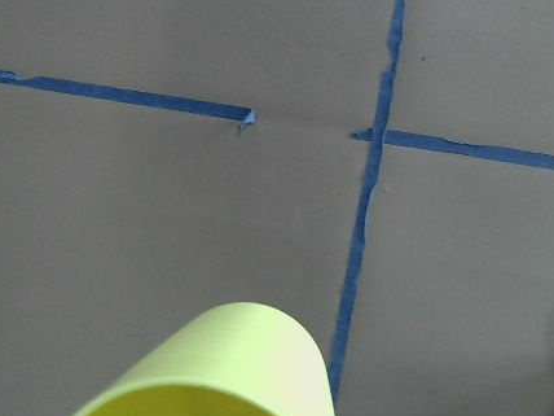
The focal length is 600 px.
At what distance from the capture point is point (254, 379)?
16.0cm

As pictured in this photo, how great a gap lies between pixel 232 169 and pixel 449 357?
0.659 feet

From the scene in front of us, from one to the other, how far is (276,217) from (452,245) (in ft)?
0.407

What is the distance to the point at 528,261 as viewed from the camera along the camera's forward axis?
40.9cm

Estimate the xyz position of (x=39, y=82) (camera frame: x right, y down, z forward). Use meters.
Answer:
(-0.177, -0.093, 0.444)

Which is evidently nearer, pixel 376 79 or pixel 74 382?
pixel 376 79

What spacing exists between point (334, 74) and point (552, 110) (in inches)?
5.90

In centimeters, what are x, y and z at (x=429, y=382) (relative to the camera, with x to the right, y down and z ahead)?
(10.6, 12.1, 42.0)

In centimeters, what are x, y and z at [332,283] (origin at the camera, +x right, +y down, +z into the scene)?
(3.9, 5.3, 42.5)

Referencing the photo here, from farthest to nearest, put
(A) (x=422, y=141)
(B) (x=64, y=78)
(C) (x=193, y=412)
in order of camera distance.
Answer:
(B) (x=64, y=78)
(A) (x=422, y=141)
(C) (x=193, y=412)

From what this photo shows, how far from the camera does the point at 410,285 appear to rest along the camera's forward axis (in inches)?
16.49

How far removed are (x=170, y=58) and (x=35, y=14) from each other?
0.108 metres

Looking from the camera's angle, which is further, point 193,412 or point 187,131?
point 187,131

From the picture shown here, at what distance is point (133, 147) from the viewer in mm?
437

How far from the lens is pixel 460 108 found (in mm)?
410

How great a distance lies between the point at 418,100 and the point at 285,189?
11.2 centimetres

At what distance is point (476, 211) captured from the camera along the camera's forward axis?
412mm

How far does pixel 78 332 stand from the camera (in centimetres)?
44.9

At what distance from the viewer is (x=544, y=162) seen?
0.405 metres

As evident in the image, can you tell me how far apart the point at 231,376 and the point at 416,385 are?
0.975 ft

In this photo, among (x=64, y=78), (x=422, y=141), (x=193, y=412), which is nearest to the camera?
(x=193, y=412)

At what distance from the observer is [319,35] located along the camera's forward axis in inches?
16.48
